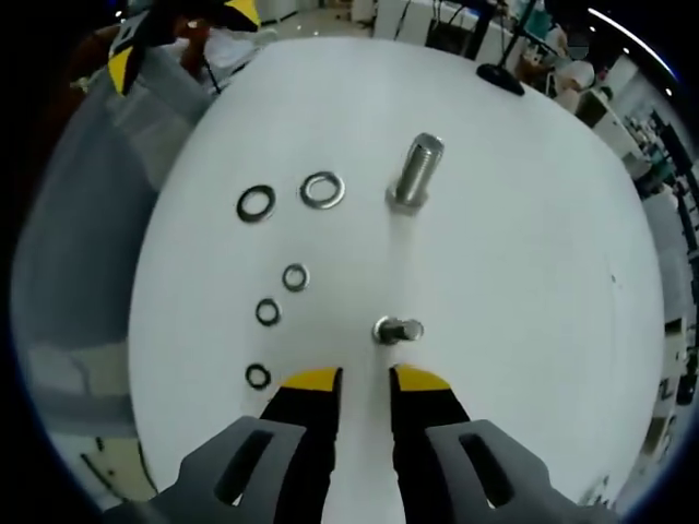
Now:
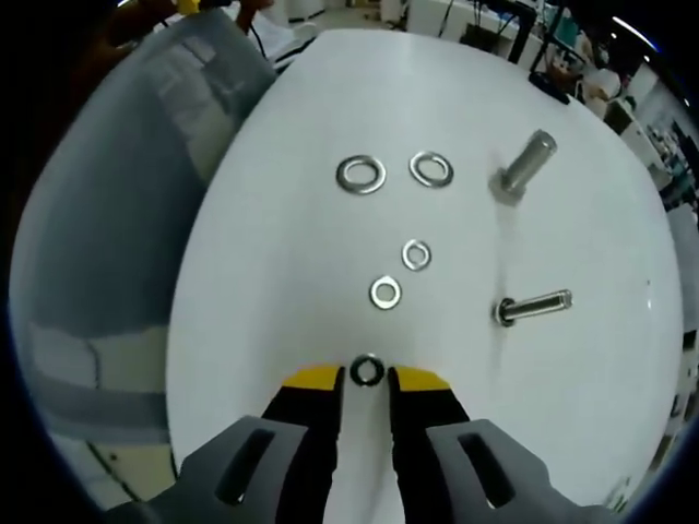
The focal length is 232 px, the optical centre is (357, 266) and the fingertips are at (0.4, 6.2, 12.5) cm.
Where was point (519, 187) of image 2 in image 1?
[414, 196]
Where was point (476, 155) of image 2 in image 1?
[378, 166]
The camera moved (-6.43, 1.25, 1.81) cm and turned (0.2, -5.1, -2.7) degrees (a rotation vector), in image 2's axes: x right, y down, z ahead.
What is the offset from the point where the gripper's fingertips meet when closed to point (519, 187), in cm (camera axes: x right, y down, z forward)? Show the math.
Match in image 1: (414, 196)
Lens distortion: too large to triangulate
Depth ≈ 13.7 cm
Right of the camera ≈ 12.3 cm
Down from the camera ≈ -6.0 cm
Offset = (right, down, depth) − fingertips = (12.3, -6.0, 13.7) − (0.4, 6.2, 12.5) = (11.9, -12.2, 1.2) cm
Is that point where the fingertips would close? no
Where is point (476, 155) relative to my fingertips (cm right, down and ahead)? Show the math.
Match in image 1: (378, 166)
Lens distortion: too large to triangulate
Depth ≈ 16.7 cm
Right of the camera ≈ 10.5 cm
Down from the camera ≈ -9.7 cm
Offset = (right, down, depth) − fingertips = (10.5, -9.7, 16.7) − (0.4, 6.2, 12.5) = (10.1, -15.9, 4.2) cm
Is that point where the fingertips would close? no
